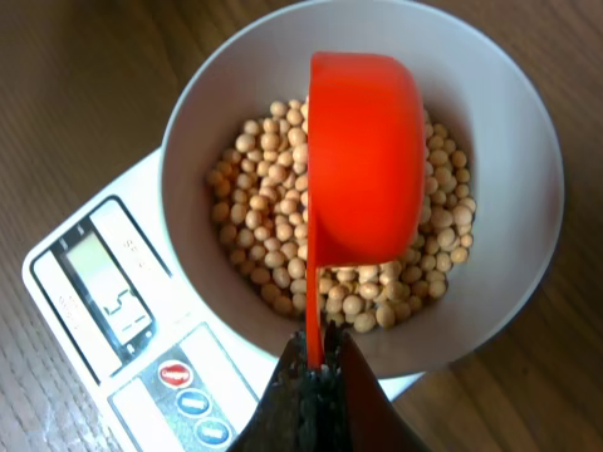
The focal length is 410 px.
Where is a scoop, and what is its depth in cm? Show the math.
Position in the image: (367, 117)
Opposite edges: (308, 209), (419, 211)
Span in the image = sqrt((419 - 308)^2 + (211 - 209)^2) = 111 px
Actual span ≈ 2.9 cm
Depth = focal length * actual span / span in the image = 410 * 2.9 / 111 = 10.7 cm
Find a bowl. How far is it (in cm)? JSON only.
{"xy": [479, 93], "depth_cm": 13.9}
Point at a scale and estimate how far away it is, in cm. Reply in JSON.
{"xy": [175, 376], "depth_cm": 17.5}
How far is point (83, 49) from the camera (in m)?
0.23
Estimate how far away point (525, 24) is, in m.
0.23
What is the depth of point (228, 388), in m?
0.17
